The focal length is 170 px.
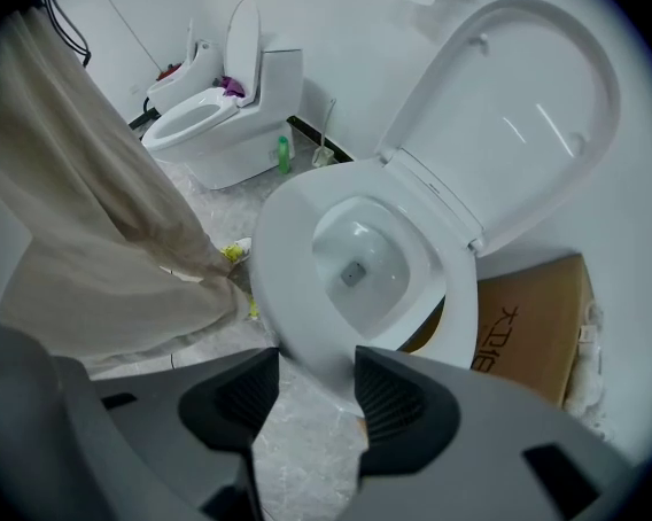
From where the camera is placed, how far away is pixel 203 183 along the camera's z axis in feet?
2.51

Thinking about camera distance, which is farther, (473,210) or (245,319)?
(245,319)

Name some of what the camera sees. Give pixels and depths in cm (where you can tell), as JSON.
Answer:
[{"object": "toilet bowl", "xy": [354, 269], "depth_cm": 62.7}, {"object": "lid", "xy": [522, 119]}, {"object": "toilet seat", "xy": [274, 254]}]

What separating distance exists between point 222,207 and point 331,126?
731 millimetres

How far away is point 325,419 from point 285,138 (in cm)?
128.3

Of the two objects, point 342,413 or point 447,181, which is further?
point 342,413

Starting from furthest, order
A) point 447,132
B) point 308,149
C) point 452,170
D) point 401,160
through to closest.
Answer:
point 308,149, point 401,160, point 452,170, point 447,132

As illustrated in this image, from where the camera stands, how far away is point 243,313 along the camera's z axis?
0.55m

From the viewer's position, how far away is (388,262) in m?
0.51

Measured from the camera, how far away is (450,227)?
1.217 feet

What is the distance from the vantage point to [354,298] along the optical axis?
59.0 cm

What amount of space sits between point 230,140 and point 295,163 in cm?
40.8

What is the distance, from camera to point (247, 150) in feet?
2.35

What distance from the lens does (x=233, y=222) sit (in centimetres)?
77.7

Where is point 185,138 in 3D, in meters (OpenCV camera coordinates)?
(-0.498, -0.445, 0.431)

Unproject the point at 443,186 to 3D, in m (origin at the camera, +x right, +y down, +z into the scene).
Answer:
(0.287, -0.179, 0.359)

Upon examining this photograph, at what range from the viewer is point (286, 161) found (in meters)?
0.81

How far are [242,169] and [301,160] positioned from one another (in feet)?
1.13
